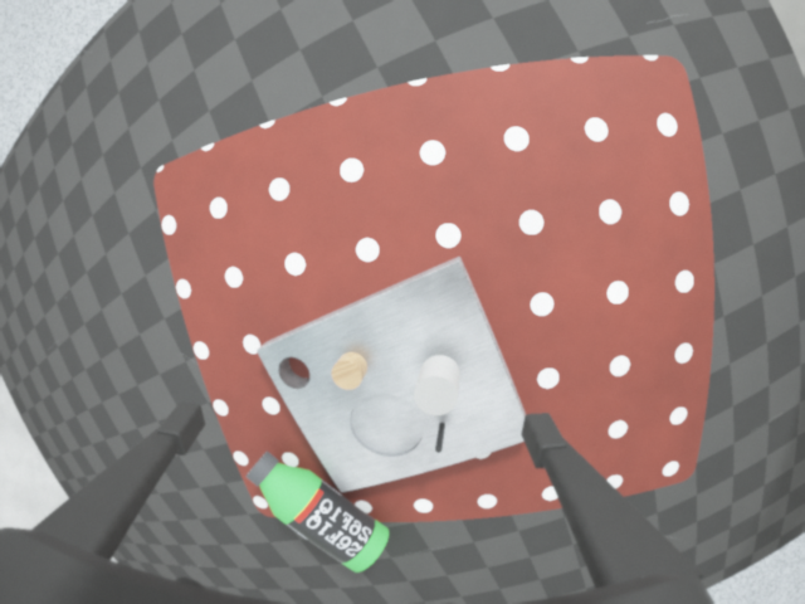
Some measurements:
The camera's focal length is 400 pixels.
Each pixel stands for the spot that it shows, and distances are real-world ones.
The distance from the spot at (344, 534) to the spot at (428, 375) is 16.7 cm.
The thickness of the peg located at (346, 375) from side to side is 2.1 cm.
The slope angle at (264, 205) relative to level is 0 deg.
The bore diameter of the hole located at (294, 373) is 2.6 cm.
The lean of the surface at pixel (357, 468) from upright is 90 deg.
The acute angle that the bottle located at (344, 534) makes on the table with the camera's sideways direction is 41 deg.
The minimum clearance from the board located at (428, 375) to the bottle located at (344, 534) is 0.7 cm.
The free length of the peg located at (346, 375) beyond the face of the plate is 1.5 cm.
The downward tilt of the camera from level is 73 deg.
